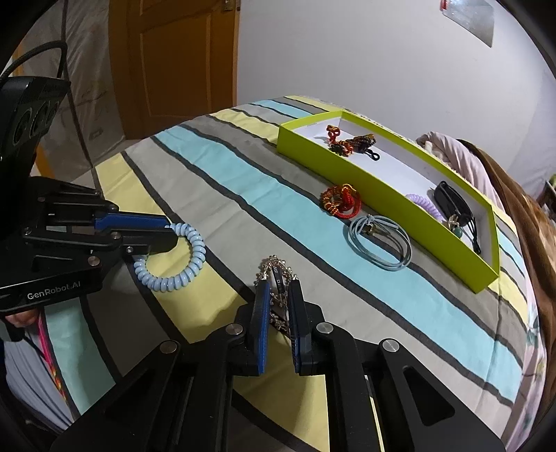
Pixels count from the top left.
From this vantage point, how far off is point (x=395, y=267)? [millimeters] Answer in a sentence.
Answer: From where the picture was taken, point (x=395, y=267) is about 147 mm away.
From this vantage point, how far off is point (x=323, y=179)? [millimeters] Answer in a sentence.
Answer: From where the picture was taken, point (x=323, y=179) is about 208 mm away.
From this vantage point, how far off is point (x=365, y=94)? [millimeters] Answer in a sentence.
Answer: From where the picture was taken, point (x=365, y=94) is about 955 mm away.
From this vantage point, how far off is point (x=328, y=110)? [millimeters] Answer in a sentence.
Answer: From where the picture was taken, point (x=328, y=110) is about 373 mm away.
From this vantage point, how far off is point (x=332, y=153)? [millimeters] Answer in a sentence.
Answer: From where the picture was taken, point (x=332, y=153) is about 184 mm away.
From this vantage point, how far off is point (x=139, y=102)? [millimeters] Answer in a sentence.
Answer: From where the picture was taken, point (x=139, y=102) is about 995 mm away.
